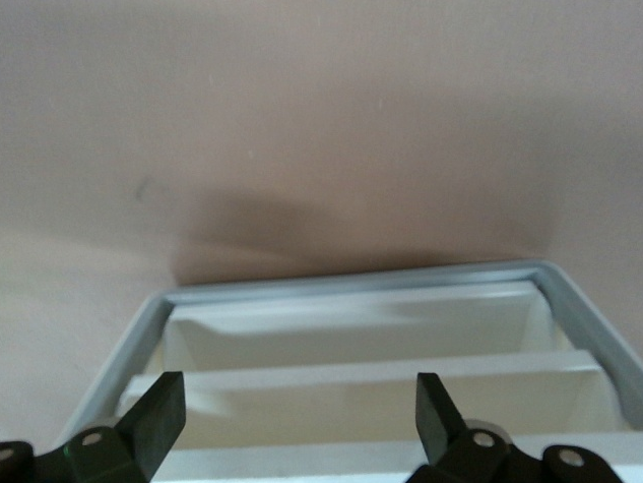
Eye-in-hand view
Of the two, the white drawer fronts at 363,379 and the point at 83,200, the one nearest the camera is the white drawer fronts at 363,379.
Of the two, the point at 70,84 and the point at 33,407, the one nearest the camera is the point at 70,84.
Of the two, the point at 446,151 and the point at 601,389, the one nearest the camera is the point at 601,389.
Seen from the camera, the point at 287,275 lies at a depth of 285 millimeters.
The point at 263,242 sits 271 millimeters from the camera.
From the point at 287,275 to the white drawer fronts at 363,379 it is 107 millimeters.
